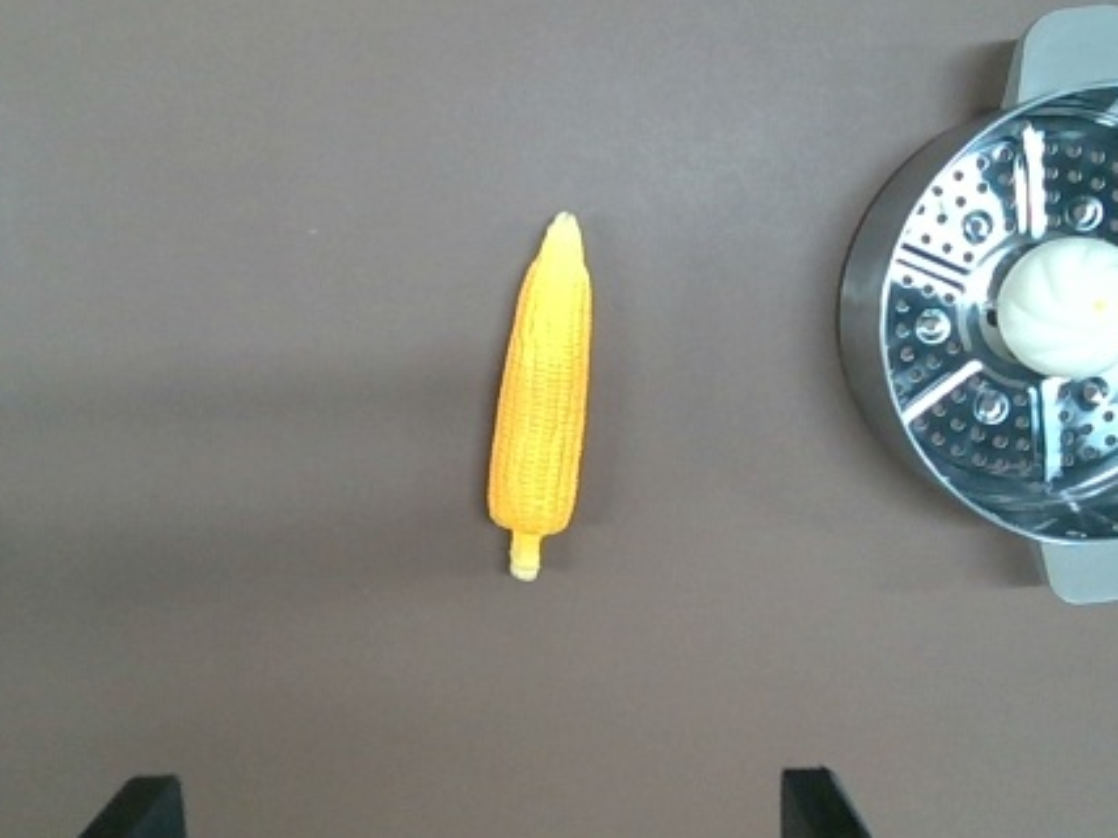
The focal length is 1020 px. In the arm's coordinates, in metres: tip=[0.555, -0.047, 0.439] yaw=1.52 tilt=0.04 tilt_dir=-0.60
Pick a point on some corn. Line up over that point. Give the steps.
Corn: at (532, 459)
Spot straight below the gripper: (543, 413)
Error right in the image ≈ -0.007 m
Error up in the image ≈ -0.025 m
Image right, in the arm's axes = (cos(yaw), sin(yaw)) = (cos(1.52), sin(1.52)) = (0.051, 0.999)
Image up, in the arm's axes = (-sin(yaw), cos(yaw)) = (-0.999, 0.051)
Move = error right · image right + error up · image up = -0.007 · (0.051, 0.999) + (-0.025) · (-0.999, 0.051) = (0.025, -0.008) m
Goal = tip + move = (0.555, -0.047) + (0.025, -0.008) = (0.580, -0.055) m
Distance to move = √(0.025² + (-0.008)²) = 0.026 m
Lined up before moving (within 0.02 m)? 0.026 ≥ 0.02, so no
